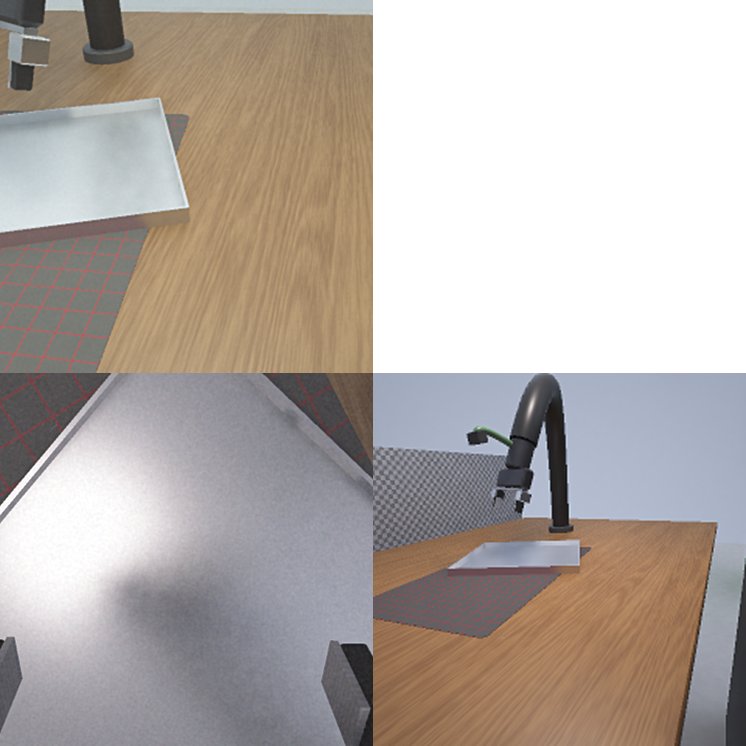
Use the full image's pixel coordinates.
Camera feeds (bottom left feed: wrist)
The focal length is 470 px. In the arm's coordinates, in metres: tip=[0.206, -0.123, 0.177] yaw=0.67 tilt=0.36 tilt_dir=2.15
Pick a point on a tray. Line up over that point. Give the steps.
Tray: pixel (193, 578)
Spot straight below the gripper: (165, 583)
Gap right in the image ≈ 0.015 m
Gap up in the image ≈ 0.003 m
Image right, in the arm's axes = (cos(yaw), sin(yaw)) = (cos(0.67), sin(0.67)) = (0.784, 0.621)
Image up, in the arm's axes = (-sin(yaw), cos(yaw)) = (-0.621, 0.784)
Move = gap right · image right + gap up · image up = 0.015 · (0.784, 0.621) + 0.003 · (-0.621, 0.784) = (0.010, 0.012) m
New position = tip + move = (0.206, -0.123) + (0.010, 0.012) = (0.216, -0.111) m
Length of the move = √(0.010² + 0.012²) = 0.016 m
Lined up before moving (within 0.02 m)? 0.016 < 0.02, so yes
